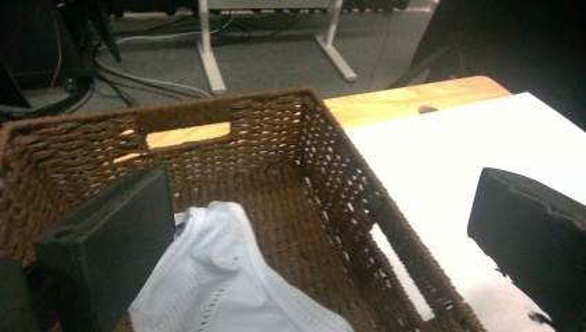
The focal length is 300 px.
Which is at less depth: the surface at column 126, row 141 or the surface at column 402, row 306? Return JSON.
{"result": "surface at column 402, row 306"}
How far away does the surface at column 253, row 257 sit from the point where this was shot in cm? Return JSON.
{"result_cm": 26.5}
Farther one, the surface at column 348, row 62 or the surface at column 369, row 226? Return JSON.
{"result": "surface at column 348, row 62"}
